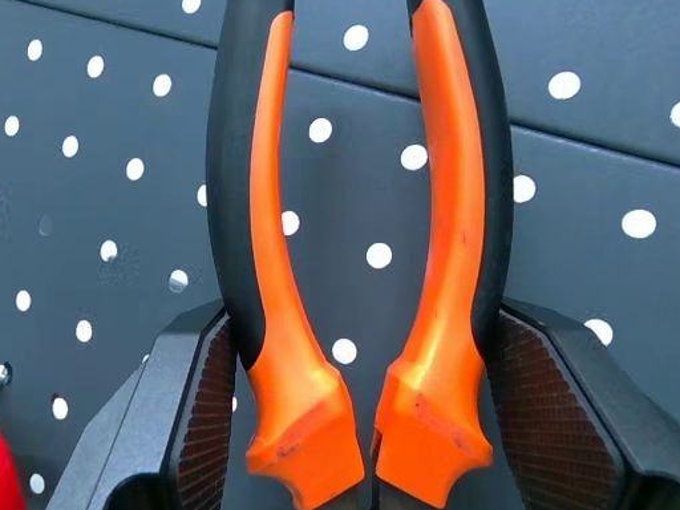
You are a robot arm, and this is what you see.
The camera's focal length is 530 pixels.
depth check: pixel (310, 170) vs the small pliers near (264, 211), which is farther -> Pixel (310, 170) is further away.
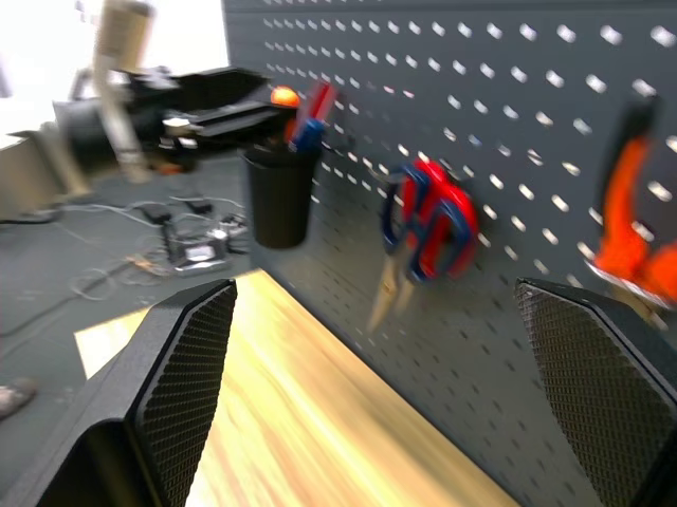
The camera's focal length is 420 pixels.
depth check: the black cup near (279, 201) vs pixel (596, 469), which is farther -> The black cup near (279, 201) is further away.
